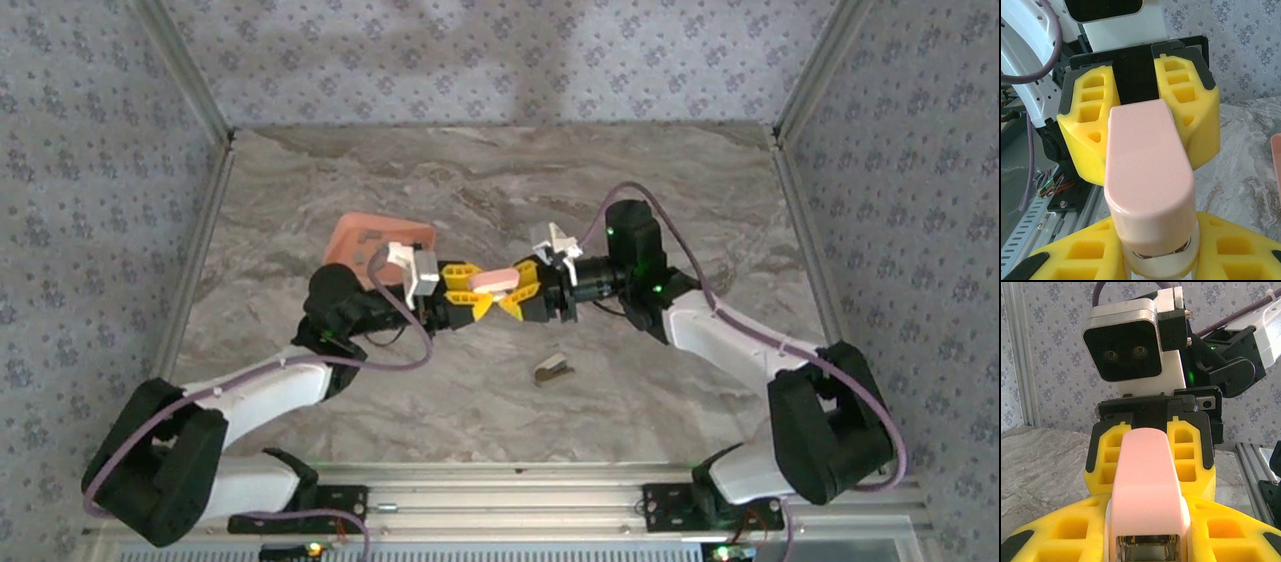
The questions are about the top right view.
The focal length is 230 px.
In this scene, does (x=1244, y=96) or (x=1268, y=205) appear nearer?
(x=1268, y=205)

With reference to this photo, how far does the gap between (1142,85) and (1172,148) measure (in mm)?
94

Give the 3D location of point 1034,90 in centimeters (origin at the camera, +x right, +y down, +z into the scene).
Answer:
(-17.1, -8.0, 37.8)

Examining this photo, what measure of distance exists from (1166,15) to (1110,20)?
51.8cm

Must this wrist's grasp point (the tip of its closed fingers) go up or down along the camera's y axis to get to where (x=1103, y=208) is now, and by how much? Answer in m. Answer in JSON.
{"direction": "down", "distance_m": 0.088}

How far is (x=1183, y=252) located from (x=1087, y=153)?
52 mm

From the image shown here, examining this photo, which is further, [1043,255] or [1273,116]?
[1273,116]

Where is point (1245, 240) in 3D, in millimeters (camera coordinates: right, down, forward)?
(33, 31, 69)

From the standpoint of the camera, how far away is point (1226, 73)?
64.9 centimetres

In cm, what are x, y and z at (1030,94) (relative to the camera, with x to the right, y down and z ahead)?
(-17.6, -7.2, 37.6)

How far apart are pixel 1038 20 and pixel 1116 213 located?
28.8 centimetres

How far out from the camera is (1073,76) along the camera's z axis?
0.124m

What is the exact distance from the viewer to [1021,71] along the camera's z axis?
0.364 metres

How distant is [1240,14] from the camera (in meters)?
0.558

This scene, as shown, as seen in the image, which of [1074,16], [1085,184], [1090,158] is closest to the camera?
[1090,158]

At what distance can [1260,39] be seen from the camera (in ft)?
1.914

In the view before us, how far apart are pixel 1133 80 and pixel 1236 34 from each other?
564 millimetres

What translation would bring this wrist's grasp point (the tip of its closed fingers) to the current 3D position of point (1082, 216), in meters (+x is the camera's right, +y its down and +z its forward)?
(-0.112, 0.100, 0.320)

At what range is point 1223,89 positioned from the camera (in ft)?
2.217

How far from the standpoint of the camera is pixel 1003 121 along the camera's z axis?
29.07 inches

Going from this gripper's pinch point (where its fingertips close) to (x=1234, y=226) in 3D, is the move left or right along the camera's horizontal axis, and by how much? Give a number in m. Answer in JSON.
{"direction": "right", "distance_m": 0.025}

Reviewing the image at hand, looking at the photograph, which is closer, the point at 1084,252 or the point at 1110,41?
the point at 1084,252

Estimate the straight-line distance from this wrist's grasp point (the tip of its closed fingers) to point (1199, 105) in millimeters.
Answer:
53

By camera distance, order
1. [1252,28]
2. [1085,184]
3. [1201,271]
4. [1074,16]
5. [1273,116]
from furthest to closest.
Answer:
[1252,28], [1273,116], [1085,184], [1074,16], [1201,271]

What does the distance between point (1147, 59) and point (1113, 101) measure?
0.161ft

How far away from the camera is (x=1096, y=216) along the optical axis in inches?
15.88

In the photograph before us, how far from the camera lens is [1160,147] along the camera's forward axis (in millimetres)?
65
